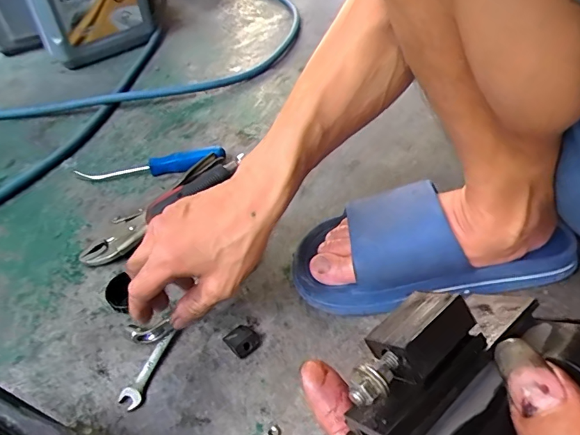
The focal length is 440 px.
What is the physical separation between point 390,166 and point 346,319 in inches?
9.61

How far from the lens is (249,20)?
99.3cm

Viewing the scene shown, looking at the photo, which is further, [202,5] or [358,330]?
[202,5]

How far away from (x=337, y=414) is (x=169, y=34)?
2.984 ft

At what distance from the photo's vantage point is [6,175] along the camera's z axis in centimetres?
60.4

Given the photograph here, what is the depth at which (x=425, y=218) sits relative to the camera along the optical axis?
1.340ft

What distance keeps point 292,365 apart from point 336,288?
0.082 m

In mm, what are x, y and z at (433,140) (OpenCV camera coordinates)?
(199, -107, 615)

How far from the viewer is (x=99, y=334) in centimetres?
42.6

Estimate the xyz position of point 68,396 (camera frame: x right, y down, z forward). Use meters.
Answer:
(-0.191, 0.154, 0.382)

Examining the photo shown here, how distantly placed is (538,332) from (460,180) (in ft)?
1.327

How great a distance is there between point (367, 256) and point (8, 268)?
388 millimetres

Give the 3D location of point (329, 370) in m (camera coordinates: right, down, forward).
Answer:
(0.016, 0.062, 0.181)

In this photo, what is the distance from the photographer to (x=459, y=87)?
0.264 meters

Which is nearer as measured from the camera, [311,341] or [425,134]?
[311,341]

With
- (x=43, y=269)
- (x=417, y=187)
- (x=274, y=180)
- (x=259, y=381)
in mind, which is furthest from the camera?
(x=43, y=269)

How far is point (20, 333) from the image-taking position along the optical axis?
1.409 feet

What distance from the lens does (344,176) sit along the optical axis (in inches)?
22.93

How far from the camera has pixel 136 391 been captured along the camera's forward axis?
379mm

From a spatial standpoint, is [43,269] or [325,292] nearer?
[325,292]

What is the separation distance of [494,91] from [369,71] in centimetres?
13.8

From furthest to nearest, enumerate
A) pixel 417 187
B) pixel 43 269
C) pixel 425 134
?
pixel 425 134
pixel 43 269
pixel 417 187

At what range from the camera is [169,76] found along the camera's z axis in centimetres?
81.0
